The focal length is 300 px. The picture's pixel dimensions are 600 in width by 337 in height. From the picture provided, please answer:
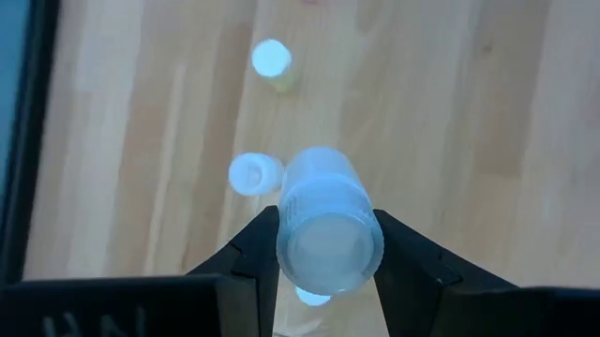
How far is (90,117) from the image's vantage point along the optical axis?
1.131 feet

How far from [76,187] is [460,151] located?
42.5 centimetres

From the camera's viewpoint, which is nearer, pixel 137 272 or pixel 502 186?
pixel 502 186

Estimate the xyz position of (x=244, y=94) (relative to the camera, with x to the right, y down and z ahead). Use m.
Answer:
(-0.055, -0.072, 0.283)

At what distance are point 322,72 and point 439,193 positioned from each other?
15.0 cm

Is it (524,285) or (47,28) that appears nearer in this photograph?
(524,285)

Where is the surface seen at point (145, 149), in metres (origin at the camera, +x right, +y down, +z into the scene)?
(-0.176, -0.025, 0.339)

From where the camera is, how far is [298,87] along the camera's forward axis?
27.9 centimetres

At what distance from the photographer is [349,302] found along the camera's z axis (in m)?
0.275

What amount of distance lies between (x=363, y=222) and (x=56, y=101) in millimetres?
412

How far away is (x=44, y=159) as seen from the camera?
349 mm

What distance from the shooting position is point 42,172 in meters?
0.349

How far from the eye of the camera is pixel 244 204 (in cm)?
28.3

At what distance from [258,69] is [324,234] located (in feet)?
0.545

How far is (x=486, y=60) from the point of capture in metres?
0.305

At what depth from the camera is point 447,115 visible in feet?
0.875

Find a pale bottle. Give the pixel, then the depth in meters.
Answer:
(322, 225), 0.085 meters

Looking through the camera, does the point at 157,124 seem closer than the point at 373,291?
No
